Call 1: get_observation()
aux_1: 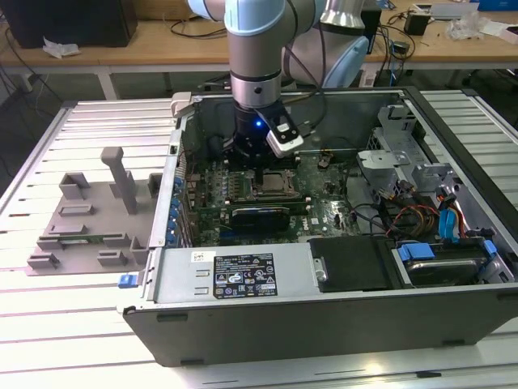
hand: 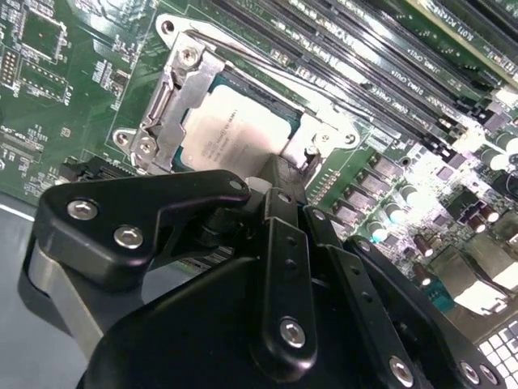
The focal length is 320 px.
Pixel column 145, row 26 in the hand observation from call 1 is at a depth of 5 inches.
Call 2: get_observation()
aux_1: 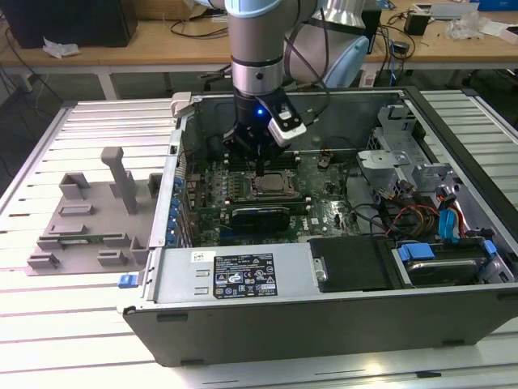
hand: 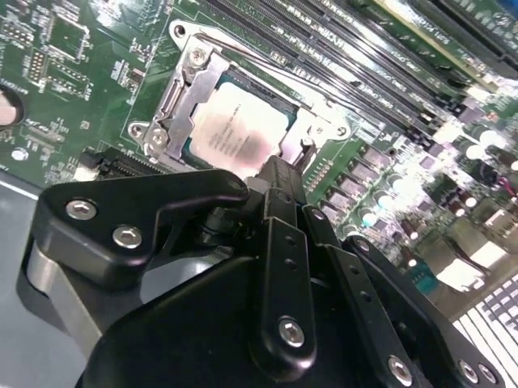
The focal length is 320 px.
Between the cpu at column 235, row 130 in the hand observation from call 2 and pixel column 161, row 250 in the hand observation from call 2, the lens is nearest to pixel column 161, row 250 in the hand observation from call 2.
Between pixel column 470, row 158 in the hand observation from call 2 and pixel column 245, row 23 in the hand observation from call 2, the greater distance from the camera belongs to pixel column 470, row 158 in the hand observation from call 2.
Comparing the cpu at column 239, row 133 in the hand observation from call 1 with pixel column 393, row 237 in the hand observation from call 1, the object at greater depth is pixel column 393, row 237 in the hand observation from call 1.
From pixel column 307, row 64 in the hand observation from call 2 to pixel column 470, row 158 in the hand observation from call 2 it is 4 inches.
